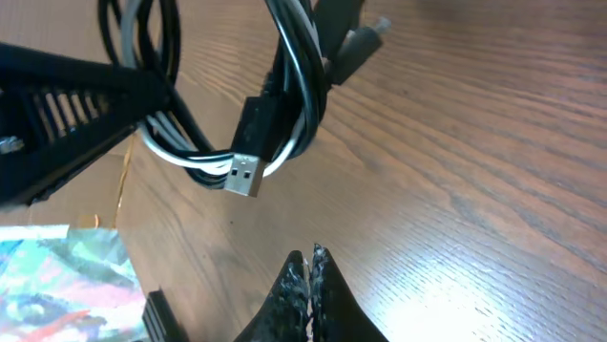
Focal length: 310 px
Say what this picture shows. A bundle of black and white cables with a USB plug is up close beside black gripper parts, above a brown wood-grain surface.
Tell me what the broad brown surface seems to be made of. It seems to be made of wood, or something with a wood-grain finish.
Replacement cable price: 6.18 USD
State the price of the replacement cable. The replacement cable costs 6.18 USD.
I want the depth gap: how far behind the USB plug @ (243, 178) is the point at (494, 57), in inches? about 4.6 inches
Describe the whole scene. A looped bundle of black and white cables with a metal-tipped USB plug is near the top, next to a black gripper part reaching in from the left. Behind it is a brown wood-grain surface, with a shiny pastel-coloured item and a black object at the lower left. More black, pointed gripper parts show at the bottom edge.
